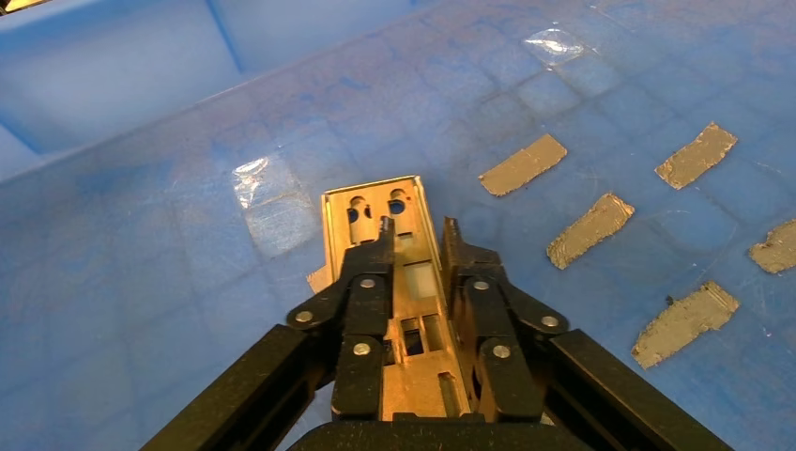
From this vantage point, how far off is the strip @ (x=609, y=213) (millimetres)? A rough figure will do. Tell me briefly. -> Roughly 192 millimeters from the viewpoint.
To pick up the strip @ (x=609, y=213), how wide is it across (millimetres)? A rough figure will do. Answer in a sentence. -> I'd put it at 14 millimeters.
